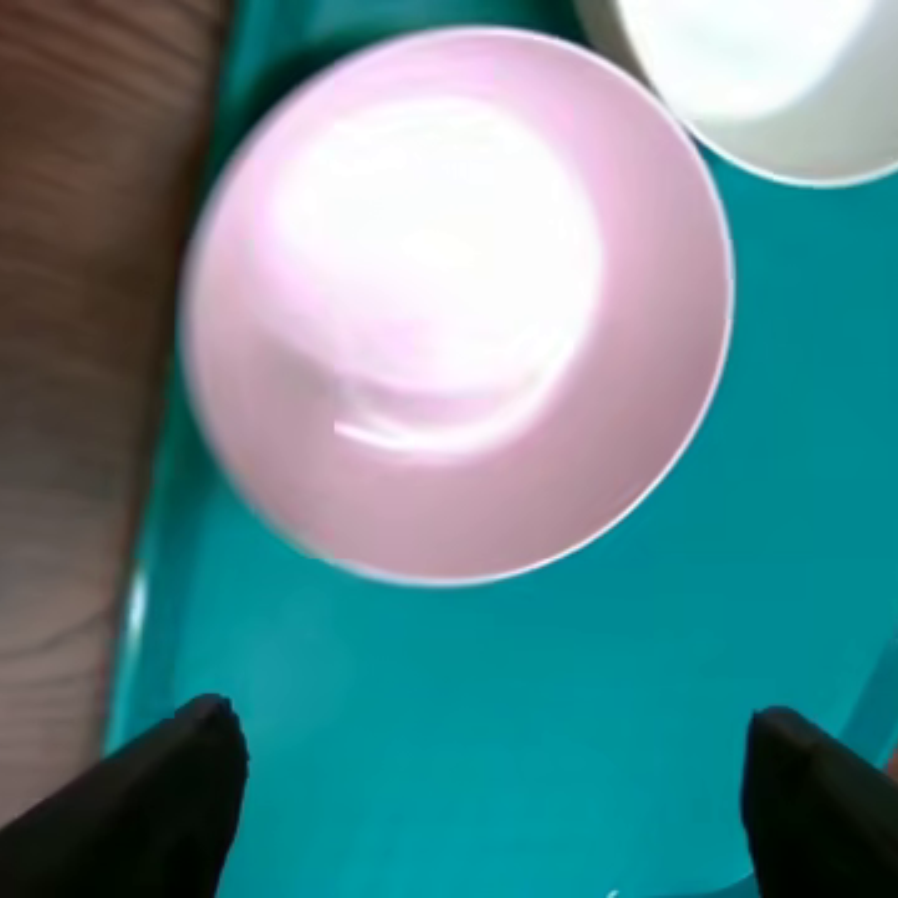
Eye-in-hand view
What move do the gripper fingers need, in their own frame, to reach the pale pink bowl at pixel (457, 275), in centimeters?
Answer: Left: 0.9 centimeters; up: 2.2 centimeters; forward: 13.1 centimeters
